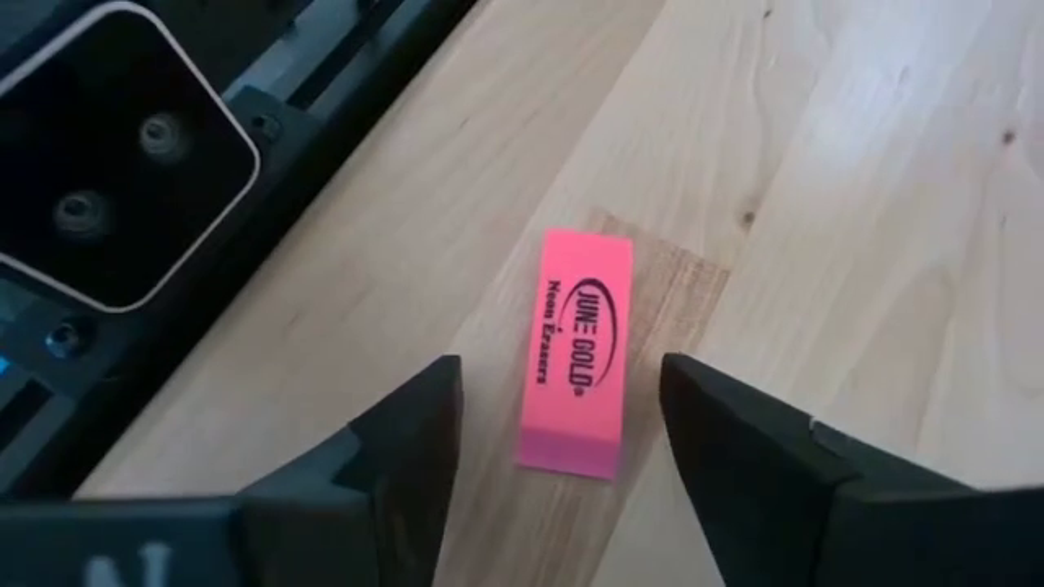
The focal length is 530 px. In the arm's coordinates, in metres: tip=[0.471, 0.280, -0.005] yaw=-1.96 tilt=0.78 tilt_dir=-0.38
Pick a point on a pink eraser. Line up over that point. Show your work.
Pink eraser: pixel (581, 349)
Spot straight below the gripper: (570, 383)
Offset right in the image: about 0.002 m
Offset up in the image: about 0.006 m
Image right, in the arm's axes = (cos(yaw), sin(yaw)) = (cos(-1.96), sin(-1.96)) = (-0.379, -0.925)
Image up, in the arm's axes = (-sin(yaw), cos(yaw)) = (0.925, -0.379)
Move = offset right * image right + offset up * image up = 0.002 * (-0.379, -0.925) + 0.006 * (0.925, -0.379) = (0.005, -0.004) m
New position = tip + move = (0.471, 0.280) + (0.005, -0.004) = (0.476, 0.276) m
Length of the move = sqrt(0.005^2 + (-0.004)^2) = 0.006 m
Lined up already (within 0.02 m)? 0.006 < 0.02, so yes
